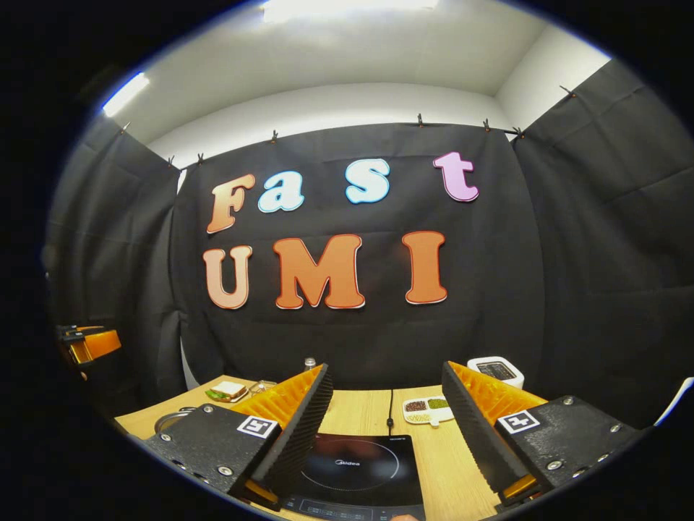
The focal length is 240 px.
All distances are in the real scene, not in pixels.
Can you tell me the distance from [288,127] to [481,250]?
4.034 feet

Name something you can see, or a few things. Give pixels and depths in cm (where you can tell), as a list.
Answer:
- white divided tray (428, 410): 49.1 cm
- induction cooktop (356, 470)
- sandwich (228, 391): 61.0 cm

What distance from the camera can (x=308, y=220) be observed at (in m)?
0.909

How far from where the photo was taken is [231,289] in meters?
0.914

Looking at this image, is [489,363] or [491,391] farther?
[489,363]

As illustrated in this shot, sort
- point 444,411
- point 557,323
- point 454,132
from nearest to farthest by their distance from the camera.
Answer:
point 444,411 → point 557,323 → point 454,132

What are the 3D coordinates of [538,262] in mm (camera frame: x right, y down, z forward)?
(779, 3, 710)

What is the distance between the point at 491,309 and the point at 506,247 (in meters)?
0.287

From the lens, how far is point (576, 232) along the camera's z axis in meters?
0.544

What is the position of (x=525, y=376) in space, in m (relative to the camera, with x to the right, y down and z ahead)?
(0.739, 0.571, 0.645)

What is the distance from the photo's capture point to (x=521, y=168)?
814mm

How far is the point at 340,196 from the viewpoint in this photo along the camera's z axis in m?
0.903

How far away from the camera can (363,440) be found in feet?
1.204

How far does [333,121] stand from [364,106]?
23.7 centimetres

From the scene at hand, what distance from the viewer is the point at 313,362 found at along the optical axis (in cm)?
60.3

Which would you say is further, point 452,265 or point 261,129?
point 261,129

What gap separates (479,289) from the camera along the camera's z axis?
0.765 metres

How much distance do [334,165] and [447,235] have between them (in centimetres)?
58.4
